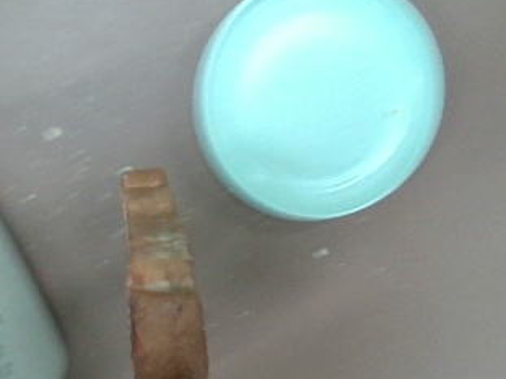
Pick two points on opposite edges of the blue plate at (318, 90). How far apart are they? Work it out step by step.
Real size ~ 21.0 cm
Edge pixels: (204, 152), (434, 37)
Apparent size = sqrt((434 - 204)**2 + (152 - 37)**2) = 257 px
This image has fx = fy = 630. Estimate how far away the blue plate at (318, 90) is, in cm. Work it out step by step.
Distance = focal length * real size / apparent size = 630 * 21.0 / 257 = 51.5 cm
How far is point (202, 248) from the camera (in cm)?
55.2
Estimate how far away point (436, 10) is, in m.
0.523
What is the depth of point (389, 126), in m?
0.534
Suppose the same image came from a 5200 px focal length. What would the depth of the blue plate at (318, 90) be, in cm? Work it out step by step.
Distance = focal length * real size / apparent size = 5200 * 21.0 / 257 = 424.9 cm
